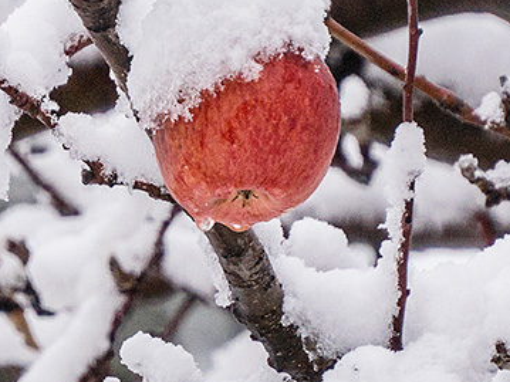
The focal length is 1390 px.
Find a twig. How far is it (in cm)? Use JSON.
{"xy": [407, 110], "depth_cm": 51.4}
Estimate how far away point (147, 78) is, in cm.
47.3
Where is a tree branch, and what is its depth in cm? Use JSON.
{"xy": [436, 93], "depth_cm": 59.1}
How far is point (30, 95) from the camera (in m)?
0.503
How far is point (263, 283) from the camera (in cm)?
52.5
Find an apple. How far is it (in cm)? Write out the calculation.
Pixel: (253, 144)
Endpoints: (175, 199), (334, 84)
Size in the image = √((334 - 175)² + (199 - 84)²) = 196 px
Actual size ≈ 6.9 cm
Depth = focal length · actual size / size in the image = 1390 · 6.9 / 196 = 48.9 cm
